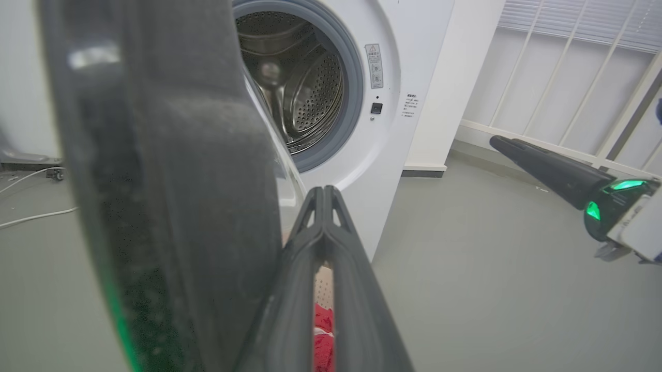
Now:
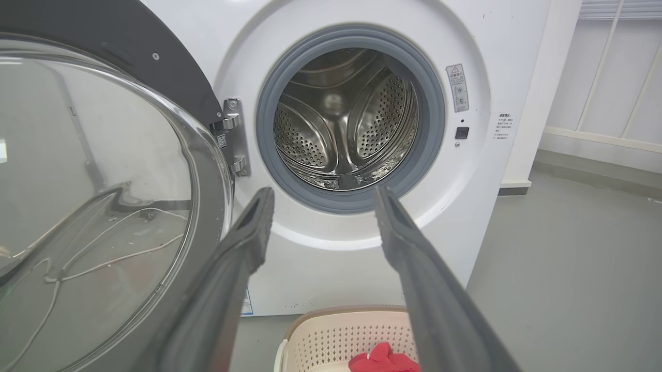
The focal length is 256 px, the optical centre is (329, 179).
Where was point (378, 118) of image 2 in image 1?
[315, 93]
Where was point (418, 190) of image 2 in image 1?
[336, 159]
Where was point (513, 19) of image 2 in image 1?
[423, 10]
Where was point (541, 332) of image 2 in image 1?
[435, 287]
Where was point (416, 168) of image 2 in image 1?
[336, 137]
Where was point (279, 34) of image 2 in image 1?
out of view
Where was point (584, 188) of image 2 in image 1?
[489, 176]
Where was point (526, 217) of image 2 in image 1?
[438, 196]
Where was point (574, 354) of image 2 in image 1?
[458, 303]
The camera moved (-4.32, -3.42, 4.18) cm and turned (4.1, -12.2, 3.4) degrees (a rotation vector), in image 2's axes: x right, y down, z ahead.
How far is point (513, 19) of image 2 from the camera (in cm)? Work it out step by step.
In image 1: (423, 10)
Lens distortion: too large to triangulate
Depth ≈ 37.6 cm
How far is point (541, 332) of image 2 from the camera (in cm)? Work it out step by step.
In image 1: (435, 287)
Lens distortion: too large to triangulate
Depth ≈ 61.1 cm
